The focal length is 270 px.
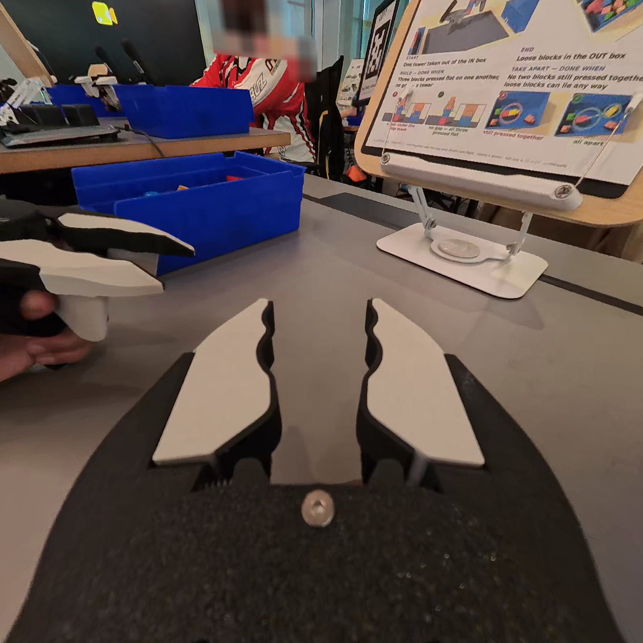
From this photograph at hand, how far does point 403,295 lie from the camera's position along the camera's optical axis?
345 millimetres

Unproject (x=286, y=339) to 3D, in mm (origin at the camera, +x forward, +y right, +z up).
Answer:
(279, -37, -19)

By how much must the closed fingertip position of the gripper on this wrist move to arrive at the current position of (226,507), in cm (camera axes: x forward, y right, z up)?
(-9.4, -1.6, -4.3)

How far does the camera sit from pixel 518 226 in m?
1.266

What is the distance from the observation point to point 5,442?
19.2 centimetres

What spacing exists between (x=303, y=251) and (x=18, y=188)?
2.540ft

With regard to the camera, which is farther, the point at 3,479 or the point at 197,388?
the point at 3,479

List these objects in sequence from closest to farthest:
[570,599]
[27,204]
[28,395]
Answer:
[570,599] < [27,204] < [28,395]

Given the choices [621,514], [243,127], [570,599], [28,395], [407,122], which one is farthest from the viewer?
[243,127]

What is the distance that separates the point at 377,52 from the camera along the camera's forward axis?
41.04 inches

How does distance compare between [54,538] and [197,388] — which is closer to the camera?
[54,538]

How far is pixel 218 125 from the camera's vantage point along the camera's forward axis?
29.50 inches

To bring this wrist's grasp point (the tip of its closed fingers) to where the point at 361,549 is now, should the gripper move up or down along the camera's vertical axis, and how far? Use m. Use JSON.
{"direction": "down", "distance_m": 0.047}

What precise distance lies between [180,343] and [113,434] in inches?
8.84

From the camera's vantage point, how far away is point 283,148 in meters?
1.200

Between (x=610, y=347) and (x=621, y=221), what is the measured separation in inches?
5.04

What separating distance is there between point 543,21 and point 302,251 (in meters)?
0.351

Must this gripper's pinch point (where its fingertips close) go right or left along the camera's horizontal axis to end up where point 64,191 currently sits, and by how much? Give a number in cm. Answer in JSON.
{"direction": "left", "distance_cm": 66.5}

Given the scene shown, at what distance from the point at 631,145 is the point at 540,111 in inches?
3.25

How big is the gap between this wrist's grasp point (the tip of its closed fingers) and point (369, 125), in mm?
356

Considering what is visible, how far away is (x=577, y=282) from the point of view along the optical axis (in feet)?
1.236

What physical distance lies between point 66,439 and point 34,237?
0.472ft

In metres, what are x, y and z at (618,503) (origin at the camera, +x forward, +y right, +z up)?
(0.170, 0.187, -0.115)

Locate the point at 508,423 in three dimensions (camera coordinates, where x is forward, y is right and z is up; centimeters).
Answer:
(6.9, 4.8, -2.6)

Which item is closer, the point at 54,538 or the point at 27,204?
the point at 54,538

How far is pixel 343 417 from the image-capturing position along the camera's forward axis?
0.213 m

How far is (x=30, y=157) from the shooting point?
1.670 feet
